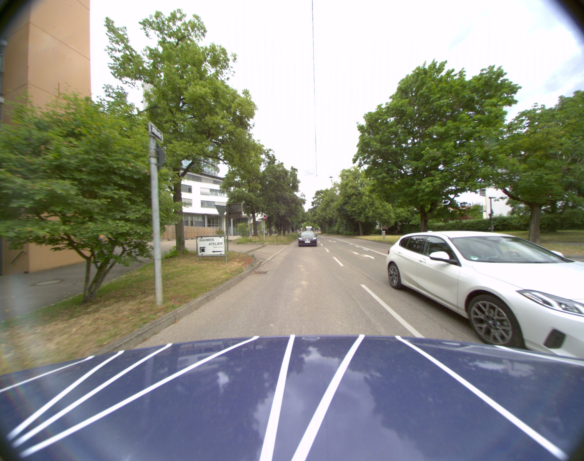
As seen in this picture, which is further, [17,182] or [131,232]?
[131,232]

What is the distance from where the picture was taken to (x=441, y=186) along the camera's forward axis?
1490 centimetres

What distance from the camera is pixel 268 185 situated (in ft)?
81.0

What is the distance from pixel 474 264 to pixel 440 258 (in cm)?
92

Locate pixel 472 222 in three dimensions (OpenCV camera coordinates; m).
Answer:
(27.87, -1.54, 31.81)

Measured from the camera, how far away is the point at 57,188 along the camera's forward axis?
11.5 feet

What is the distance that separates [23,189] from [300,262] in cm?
907

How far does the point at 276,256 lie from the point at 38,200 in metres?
11.1

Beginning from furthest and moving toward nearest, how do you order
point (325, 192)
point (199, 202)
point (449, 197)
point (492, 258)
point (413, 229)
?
point (325, 192) > point (199, 202) > point (413, 229) > point (449, 197) > point (492, 258)

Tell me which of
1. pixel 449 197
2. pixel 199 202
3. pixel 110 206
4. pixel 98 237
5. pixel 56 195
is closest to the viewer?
pixel 56 195

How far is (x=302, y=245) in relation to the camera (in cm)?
2249

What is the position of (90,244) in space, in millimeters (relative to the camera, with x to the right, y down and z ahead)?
(-3220, 192, 3262)

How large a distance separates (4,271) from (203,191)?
50.0 meters

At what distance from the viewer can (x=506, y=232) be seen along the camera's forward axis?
87.4 ft

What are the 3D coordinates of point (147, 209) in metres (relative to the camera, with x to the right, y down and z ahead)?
(-2.76, -0.45, 3.90)

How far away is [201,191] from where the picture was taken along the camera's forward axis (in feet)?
183

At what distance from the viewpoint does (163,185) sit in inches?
167

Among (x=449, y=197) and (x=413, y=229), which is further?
(x=413, y=229)

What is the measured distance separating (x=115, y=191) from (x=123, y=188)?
299 mm

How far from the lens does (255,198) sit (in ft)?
73.8

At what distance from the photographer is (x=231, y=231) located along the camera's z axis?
218 ft

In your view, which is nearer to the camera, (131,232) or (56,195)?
(56,195)

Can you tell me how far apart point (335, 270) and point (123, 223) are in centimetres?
701
